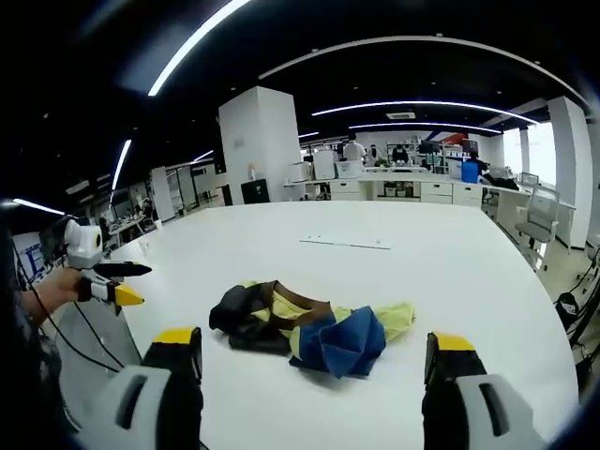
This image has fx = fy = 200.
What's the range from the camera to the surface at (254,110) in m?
2.47 meters

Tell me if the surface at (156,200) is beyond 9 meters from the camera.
no

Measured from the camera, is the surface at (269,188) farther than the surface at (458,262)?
yes

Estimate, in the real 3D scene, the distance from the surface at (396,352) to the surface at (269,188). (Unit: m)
2.83 meters

